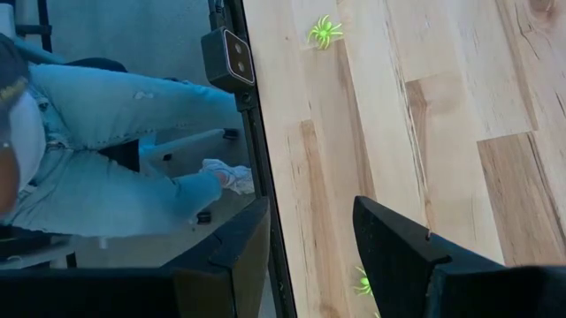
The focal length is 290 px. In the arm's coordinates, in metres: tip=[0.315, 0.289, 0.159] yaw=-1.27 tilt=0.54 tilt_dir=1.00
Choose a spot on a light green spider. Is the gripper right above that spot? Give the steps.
Light green spider: pixel (325, 30)
Going straight down, the gripper lands at: (364, 187)
Error right in the image ≈ -0.035 m
Error up in the image ≈ 0.152 m
Image right, in the arm's axes = (cos(yaw), sin(yaw)) = (cos(-1.27), sin(-1.27)) = (0.296, -0.955)
Image up, in the arm's axes = (-sin(yaw), cos(yaw)) = (0.955, 0.296)
Move = error right · image right + error up · image up = -0.035 · (0.296, -0.955) + 0.152 · (0.955, 0.296) = (0.135, 0.078) m
Target = tip + move = (0.315, 0.289) + (0.135, 0.078) = (0.450, 0.367) m
Length of the move = √(0.135² + 0.078²) = 0.156 m
Lined up (within 0.02 m)? 0.156 ≥ 0.02, so no
